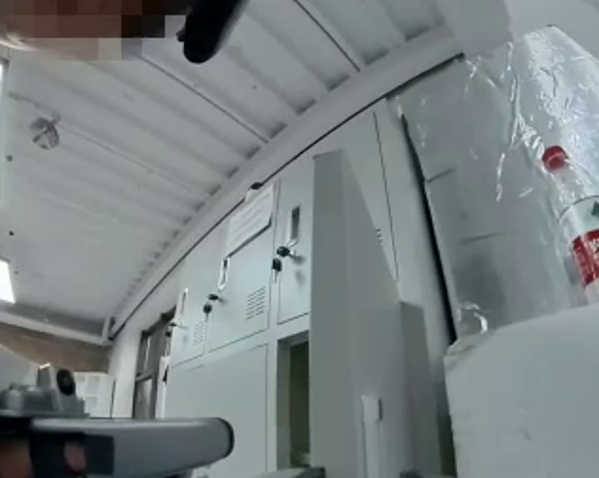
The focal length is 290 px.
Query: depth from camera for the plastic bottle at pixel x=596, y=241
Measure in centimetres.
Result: 20.1 cm
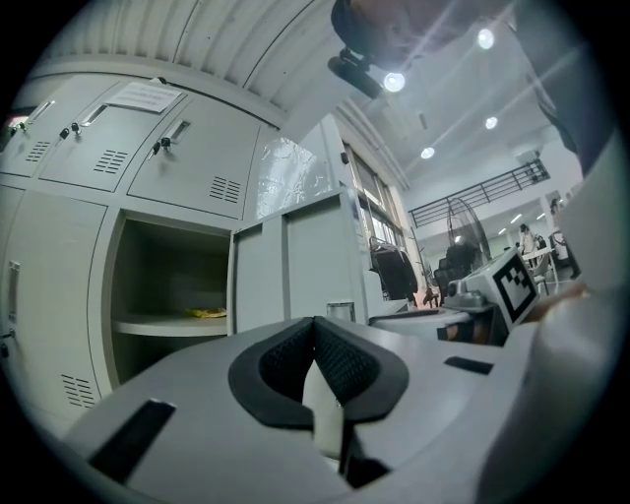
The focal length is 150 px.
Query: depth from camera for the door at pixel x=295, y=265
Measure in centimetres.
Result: 21.9 cm
